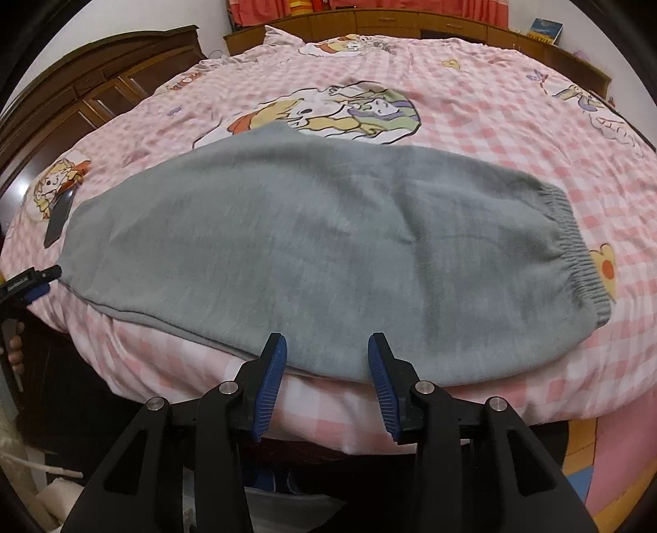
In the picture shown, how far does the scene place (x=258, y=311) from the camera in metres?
0.15

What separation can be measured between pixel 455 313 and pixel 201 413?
131 millimetres

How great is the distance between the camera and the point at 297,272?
155 millimetres

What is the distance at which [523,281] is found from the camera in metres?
0.12

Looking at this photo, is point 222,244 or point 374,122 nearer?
point 222,244

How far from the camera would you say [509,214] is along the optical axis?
137 millimetres

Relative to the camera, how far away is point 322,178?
181mm

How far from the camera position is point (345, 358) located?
0.443 feet

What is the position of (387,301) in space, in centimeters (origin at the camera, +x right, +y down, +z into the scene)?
(3.3, 1.5, 14.3)

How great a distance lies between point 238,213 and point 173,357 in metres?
0.12

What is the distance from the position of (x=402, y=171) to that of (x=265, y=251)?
0.12m

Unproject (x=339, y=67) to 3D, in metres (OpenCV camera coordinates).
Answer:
(0.023, -0.451, 0.409)

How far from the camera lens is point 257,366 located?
91 millimetres

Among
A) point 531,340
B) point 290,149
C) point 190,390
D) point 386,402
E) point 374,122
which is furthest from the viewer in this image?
point 374,122

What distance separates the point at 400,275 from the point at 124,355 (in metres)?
0.24

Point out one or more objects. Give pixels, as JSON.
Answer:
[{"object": "wooden headboard", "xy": [103, 86]}]

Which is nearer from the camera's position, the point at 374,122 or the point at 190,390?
the point at 190,390

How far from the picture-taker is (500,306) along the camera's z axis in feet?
0.40
